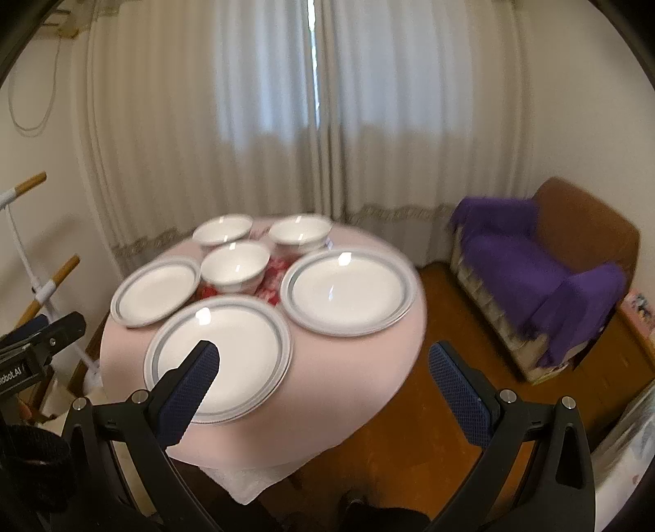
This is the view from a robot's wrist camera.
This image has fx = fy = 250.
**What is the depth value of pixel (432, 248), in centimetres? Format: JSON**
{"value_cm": 147}

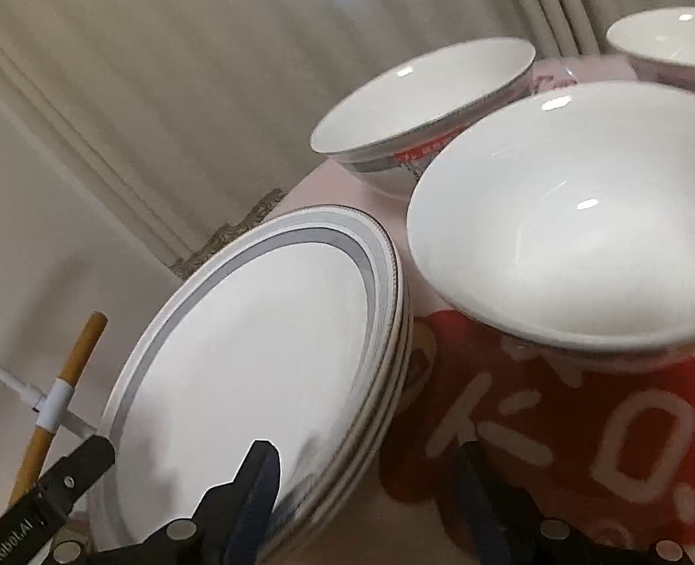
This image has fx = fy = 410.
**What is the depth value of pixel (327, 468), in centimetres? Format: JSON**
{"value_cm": 10}

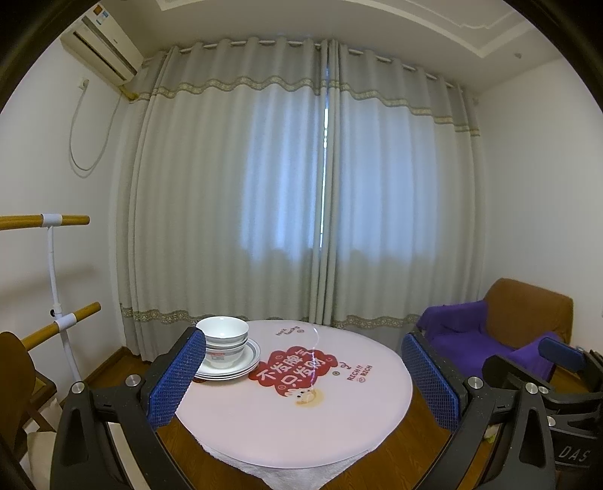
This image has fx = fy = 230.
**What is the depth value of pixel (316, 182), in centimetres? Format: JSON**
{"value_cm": 139}

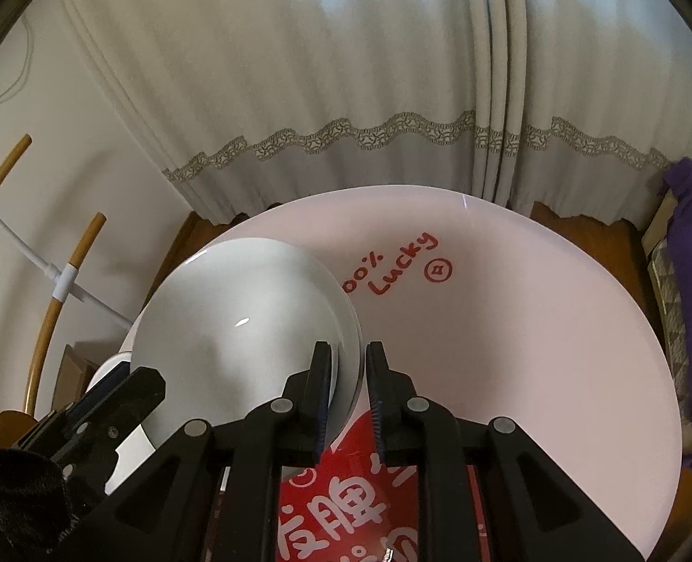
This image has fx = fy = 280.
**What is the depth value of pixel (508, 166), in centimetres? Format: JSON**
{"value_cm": 73}

